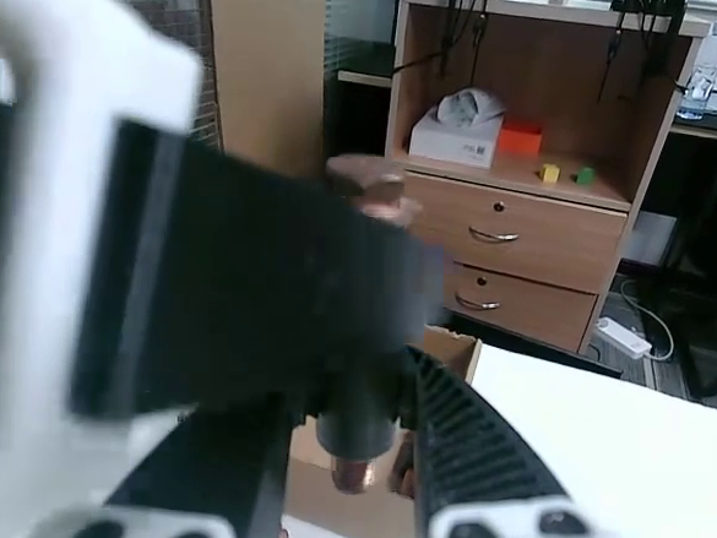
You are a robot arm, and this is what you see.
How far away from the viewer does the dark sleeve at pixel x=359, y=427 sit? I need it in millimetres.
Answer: Around 124 millimetres.
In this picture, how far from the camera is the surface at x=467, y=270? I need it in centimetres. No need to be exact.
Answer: The surface at x=467, y=270 sits about 111 centimetres away.
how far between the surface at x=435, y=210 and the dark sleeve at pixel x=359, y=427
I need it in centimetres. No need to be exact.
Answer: That's roughly 98 centimetres.
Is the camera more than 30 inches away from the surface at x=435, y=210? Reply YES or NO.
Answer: YES
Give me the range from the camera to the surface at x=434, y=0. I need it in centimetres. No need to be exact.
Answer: The depth is 93 centimetres.
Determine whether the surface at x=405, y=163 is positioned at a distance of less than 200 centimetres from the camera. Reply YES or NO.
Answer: YES
